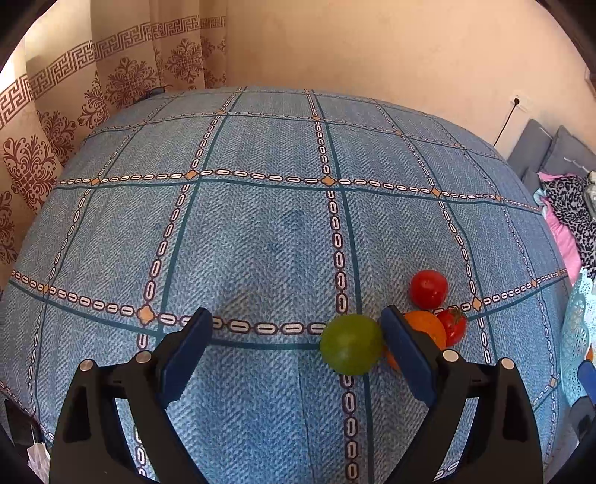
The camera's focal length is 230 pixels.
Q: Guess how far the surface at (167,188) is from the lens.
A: 180 mm, roughly.
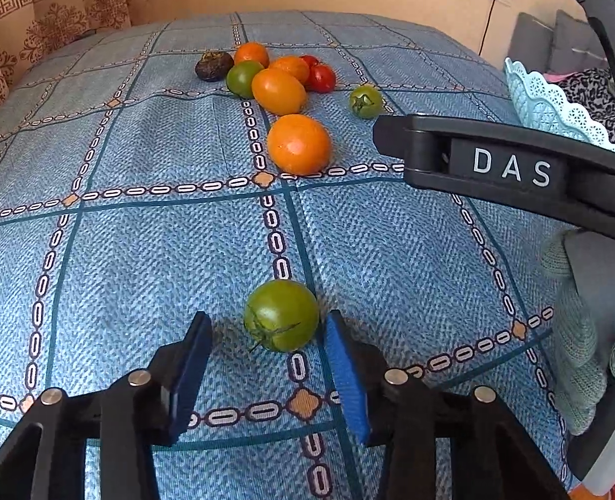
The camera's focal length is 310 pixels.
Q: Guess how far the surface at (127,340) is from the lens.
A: 114 mm, roughly.
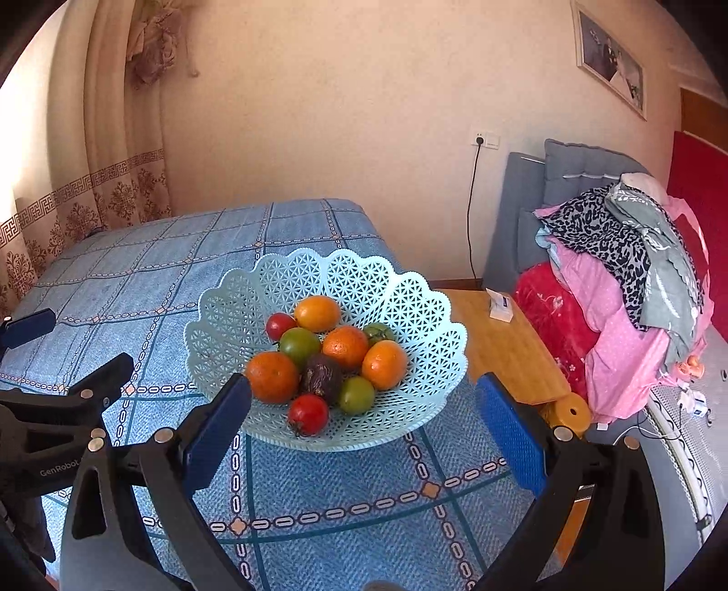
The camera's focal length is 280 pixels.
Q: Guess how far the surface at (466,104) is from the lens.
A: 1044 mm, roughly.
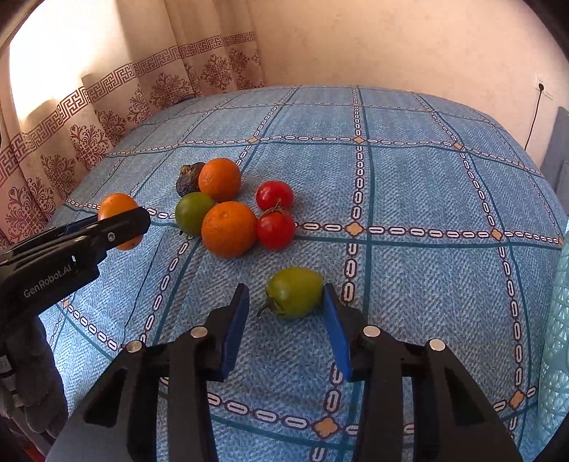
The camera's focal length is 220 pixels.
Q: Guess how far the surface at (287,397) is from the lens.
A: 92 mm, roughly.
